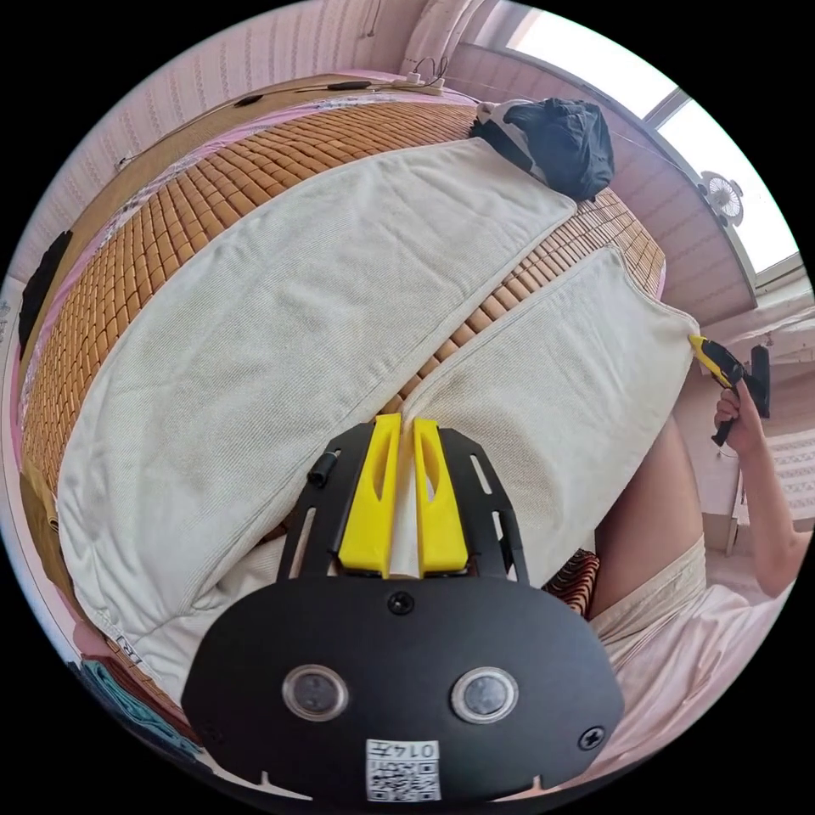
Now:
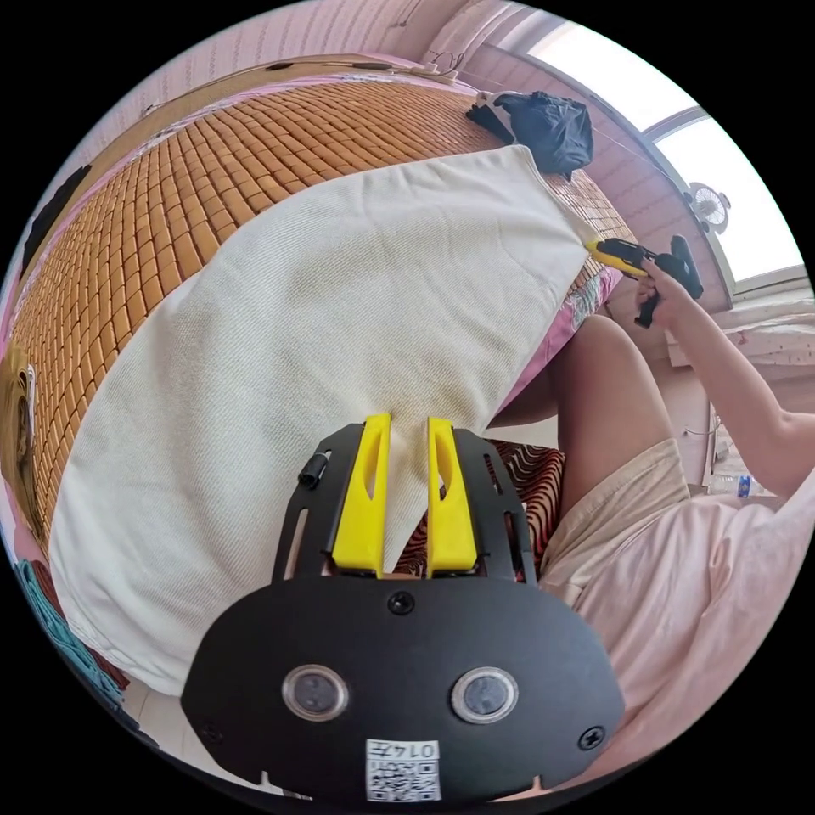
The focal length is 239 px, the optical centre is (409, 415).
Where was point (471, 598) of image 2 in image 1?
on the gripper
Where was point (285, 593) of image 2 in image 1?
on the gripper
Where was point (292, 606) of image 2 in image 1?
on the gripper
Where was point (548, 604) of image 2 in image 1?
on the gripper
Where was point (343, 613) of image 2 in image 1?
on the gripper
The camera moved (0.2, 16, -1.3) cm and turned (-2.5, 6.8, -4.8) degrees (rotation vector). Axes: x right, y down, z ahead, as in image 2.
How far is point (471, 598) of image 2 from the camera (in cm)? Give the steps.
In image 1: it moves with the camera, so can't triangulate
Depth by eye ≈ 4.6 cm
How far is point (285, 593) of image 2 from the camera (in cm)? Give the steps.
In image 1: it moves with the camera, so can't triangulate
Depth by eye ≈ 4.4 cm
